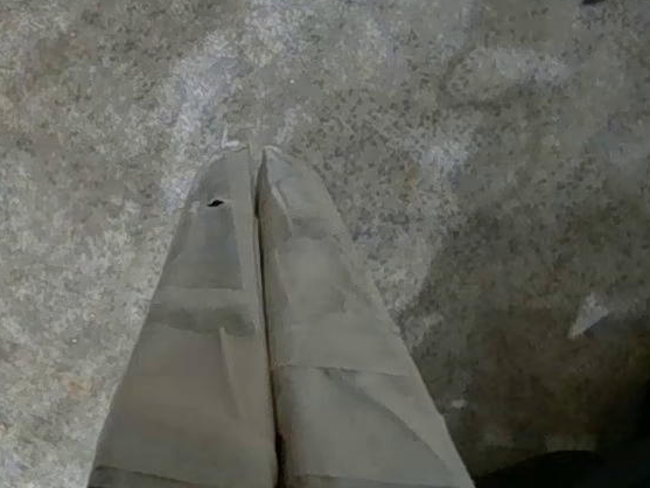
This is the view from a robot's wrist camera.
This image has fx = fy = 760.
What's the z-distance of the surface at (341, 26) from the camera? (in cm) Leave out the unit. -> 50.3
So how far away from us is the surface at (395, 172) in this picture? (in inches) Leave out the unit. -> 20.8
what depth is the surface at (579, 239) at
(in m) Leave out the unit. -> 0.557
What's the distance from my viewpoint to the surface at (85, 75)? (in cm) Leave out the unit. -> 48.4
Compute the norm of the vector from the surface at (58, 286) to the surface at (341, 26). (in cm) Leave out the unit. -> 26.4
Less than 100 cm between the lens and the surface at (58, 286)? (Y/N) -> Y.
